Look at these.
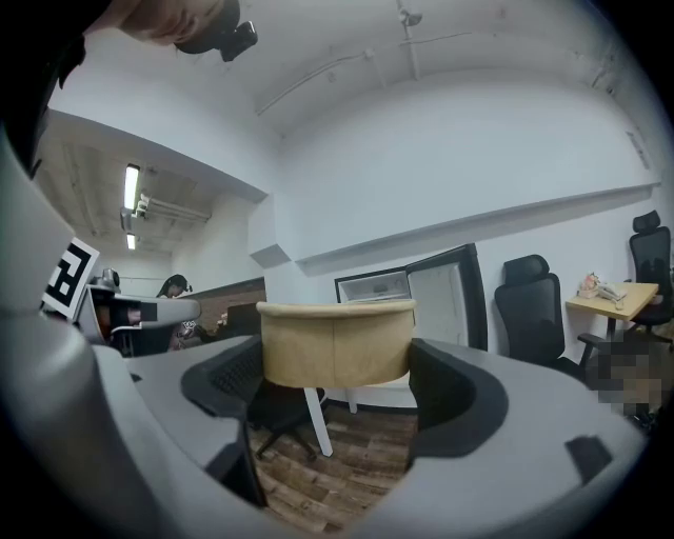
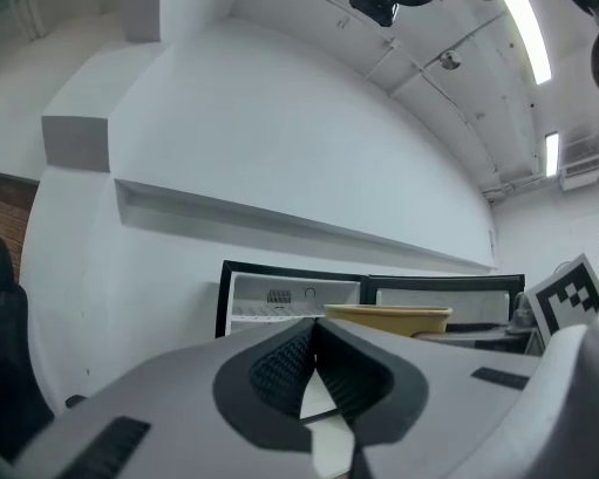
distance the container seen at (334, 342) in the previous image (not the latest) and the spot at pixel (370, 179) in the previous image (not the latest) 50 inches
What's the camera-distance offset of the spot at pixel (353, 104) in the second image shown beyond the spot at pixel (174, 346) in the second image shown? 15 inches
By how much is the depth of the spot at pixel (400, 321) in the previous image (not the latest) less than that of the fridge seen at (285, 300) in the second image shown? 22 inches
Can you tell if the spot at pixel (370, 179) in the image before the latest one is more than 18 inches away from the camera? yes
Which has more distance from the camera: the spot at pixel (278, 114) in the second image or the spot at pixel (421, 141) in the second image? the spot at pixel (421, 141) in the second image
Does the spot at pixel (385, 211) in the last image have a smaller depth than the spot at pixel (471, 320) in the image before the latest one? no
